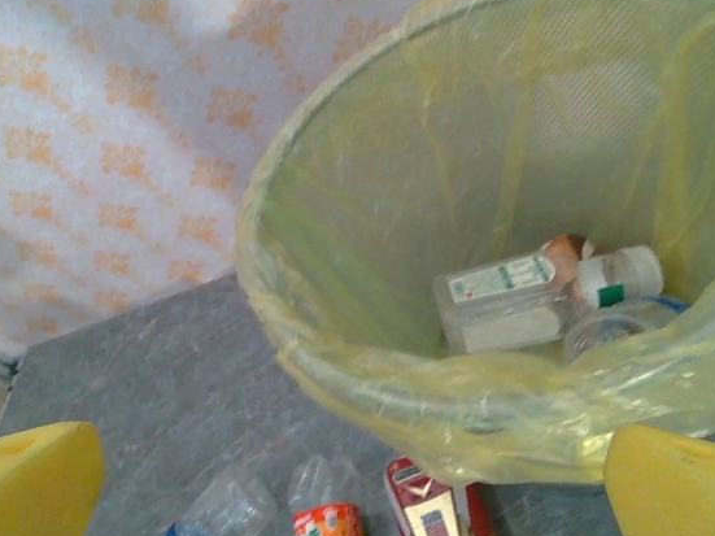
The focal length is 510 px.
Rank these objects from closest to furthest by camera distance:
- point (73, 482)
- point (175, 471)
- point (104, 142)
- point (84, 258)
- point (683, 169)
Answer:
1. point (73, 482)
2. point (683, 169)
3. point (104, 142)
4. point (175, 471)
5. point (84, 258)

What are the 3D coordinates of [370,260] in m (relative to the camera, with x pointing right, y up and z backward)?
(0.010, 0.006, -0.387)

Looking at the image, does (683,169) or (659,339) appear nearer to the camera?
(659,339)

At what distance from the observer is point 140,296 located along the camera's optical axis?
74.5cm

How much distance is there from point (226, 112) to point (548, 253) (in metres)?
0.336

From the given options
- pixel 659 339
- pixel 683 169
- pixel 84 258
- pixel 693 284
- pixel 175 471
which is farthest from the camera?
pixel 84 258

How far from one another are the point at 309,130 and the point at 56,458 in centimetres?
27.2

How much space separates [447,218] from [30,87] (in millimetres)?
407

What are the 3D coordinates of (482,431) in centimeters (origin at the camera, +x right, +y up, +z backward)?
(4.2, -5.5, -17.2)

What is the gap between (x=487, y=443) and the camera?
6.78 inches

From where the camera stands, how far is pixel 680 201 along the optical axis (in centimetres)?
32.7

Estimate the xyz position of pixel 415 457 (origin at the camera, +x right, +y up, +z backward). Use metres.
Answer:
(0.024, -0.077, -0.208)

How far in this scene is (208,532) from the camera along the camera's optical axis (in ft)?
1.482

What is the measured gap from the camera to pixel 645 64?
0.926ft

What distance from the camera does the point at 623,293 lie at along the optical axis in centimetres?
37.4

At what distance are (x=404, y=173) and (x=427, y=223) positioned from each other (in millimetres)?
58

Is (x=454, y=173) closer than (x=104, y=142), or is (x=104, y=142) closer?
(x=454, y=173)

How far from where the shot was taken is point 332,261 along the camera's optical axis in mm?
341

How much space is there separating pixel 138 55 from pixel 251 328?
0.335 m

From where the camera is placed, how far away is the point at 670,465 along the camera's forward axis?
0.256 ft

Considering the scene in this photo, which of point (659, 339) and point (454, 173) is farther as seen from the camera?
point (454, 173)

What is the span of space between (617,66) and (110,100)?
0.438 m

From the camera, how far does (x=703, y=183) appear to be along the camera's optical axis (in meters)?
0.293
